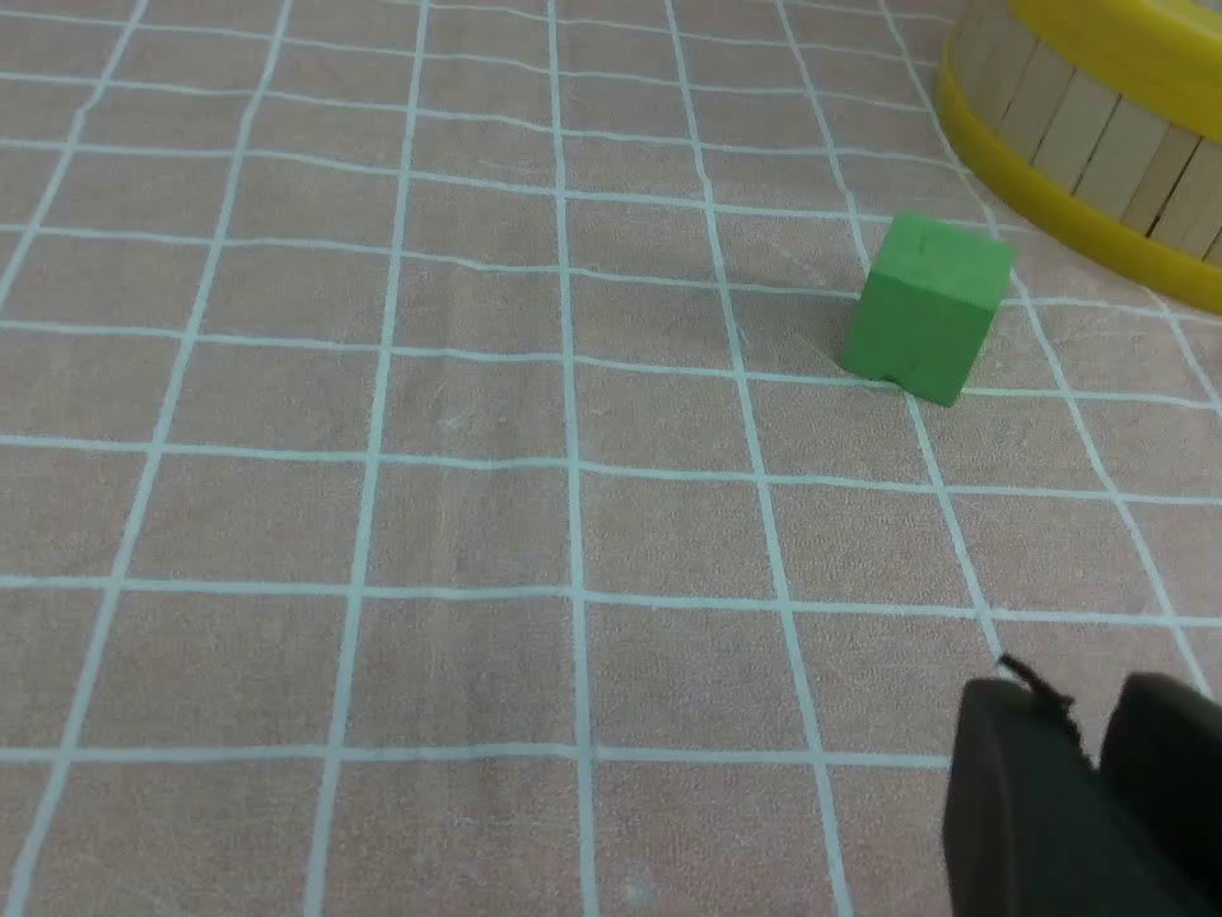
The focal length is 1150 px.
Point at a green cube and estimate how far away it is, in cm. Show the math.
Location: (924, 308)
Edges: (898, 386), (957, 227)
Span in pixels = sqrt((957 - 898)^2 + (386 - 227)^2) = 170 px
Actual span ≈ 4.8 cm
Distance from the camera = focal length * actual span / span in pixels = 1150 * 4.8 / 170 = 32.5 cm
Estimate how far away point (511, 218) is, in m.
0.355
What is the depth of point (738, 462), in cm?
29.7
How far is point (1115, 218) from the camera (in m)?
0.379
